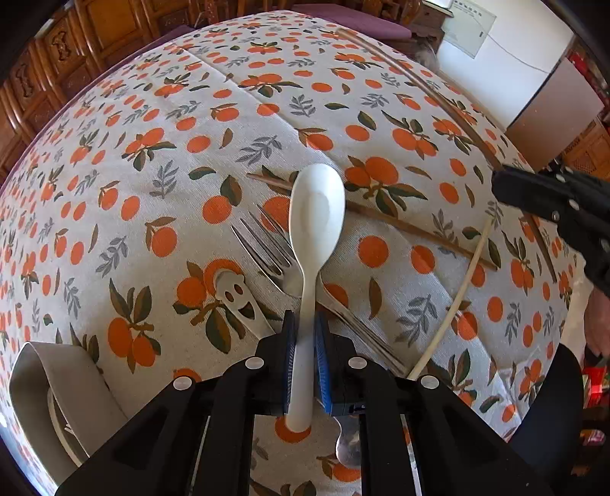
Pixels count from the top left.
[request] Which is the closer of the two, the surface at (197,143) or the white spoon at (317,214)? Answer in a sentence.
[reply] Comparing how far the surface at (197,143) and the white spoon at (317,214) are from the camera, the nearer is the white spoon at (317,214).
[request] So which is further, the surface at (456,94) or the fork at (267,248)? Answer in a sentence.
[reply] As for the surface at (456,94) and the fork at (267,248), the farther away is the surface at (456,94).
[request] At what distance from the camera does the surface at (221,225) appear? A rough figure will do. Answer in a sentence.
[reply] By my estimate, the surface at (221,225) is 14 centimeters from the camera.
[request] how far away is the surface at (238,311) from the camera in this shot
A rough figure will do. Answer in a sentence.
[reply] From where the picture was taken, the surface at (238,311) is about 13 centimeters away.
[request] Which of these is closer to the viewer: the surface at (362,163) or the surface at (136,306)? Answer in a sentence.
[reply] The nearer to the camera, of the surface at (362,163) and the surface at (136,306), is the surface at (136,306).
